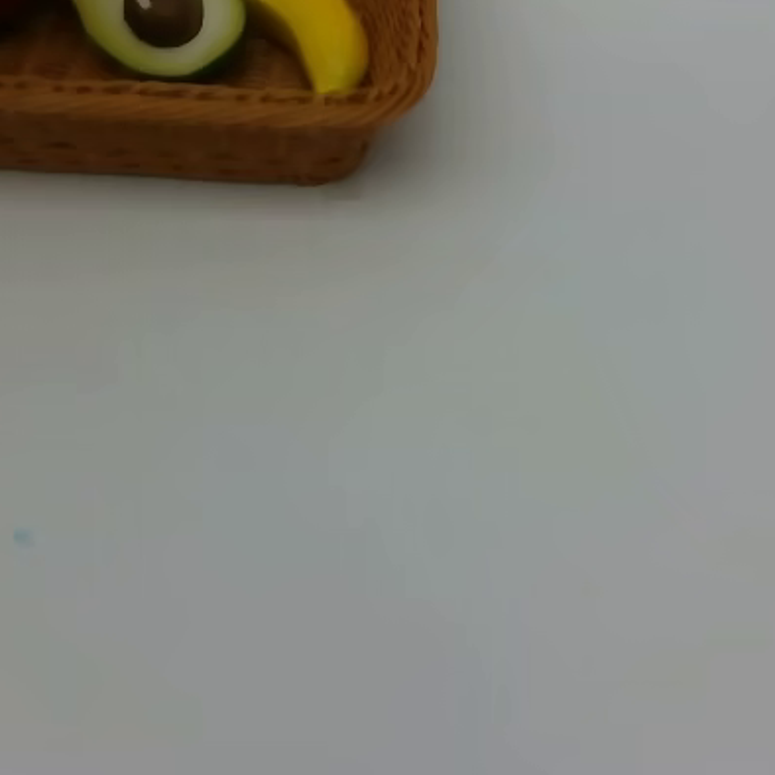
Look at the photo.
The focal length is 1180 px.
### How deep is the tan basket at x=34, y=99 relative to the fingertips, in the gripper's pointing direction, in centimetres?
38.6

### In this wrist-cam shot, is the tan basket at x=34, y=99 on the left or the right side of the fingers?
left

